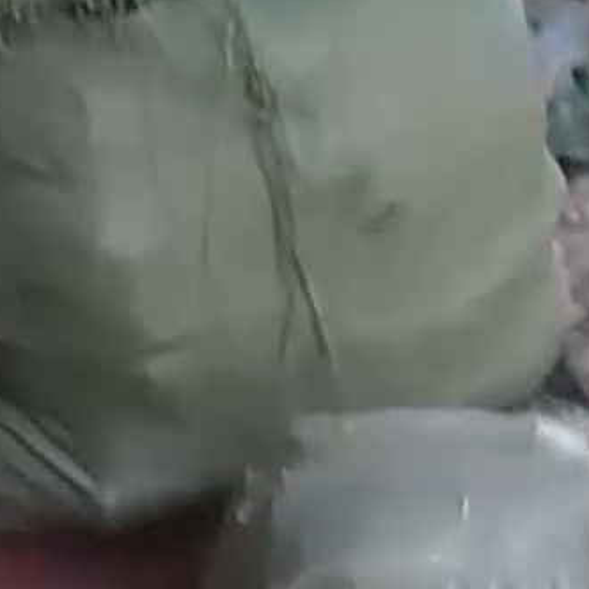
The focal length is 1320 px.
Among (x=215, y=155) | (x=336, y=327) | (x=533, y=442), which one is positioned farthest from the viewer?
(x=336, y=327)

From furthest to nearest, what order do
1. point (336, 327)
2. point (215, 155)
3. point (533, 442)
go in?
1. point (336, 327)
2. point (215, 155)
3. point (533, 442)

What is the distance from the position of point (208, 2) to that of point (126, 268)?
238 millimetres

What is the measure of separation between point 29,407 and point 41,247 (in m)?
0.194

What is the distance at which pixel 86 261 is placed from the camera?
107.7 centimetres

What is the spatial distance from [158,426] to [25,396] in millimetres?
128

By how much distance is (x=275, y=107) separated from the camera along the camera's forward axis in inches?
43.08

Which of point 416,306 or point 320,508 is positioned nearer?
point 320,508

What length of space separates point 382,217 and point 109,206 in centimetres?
25.4

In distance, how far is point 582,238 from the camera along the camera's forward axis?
171.5 centimetres

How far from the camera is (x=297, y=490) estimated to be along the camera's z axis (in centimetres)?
97.6

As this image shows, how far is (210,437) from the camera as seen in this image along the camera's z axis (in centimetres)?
118.5

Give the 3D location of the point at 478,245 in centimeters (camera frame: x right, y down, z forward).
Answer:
(17.4, -4.7, 127.4)

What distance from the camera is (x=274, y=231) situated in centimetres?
112.2

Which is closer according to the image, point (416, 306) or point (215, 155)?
point (215, 155)

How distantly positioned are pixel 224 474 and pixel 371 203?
0.917 ft

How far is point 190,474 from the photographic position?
120.6 centimetres

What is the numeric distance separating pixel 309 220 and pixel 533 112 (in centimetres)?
27.2

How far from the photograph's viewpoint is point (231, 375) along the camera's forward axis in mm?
1160

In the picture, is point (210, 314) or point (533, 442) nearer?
point (533, 442)

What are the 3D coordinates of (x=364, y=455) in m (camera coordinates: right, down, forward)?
(0.051, 0.118, 0.978)

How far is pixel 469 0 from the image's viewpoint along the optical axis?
4.005ft

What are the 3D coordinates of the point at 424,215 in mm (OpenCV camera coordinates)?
(121, -74, 1247)
